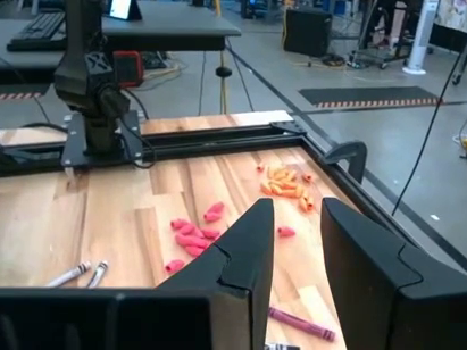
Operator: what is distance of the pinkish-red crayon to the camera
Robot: Approximately 382 mm.
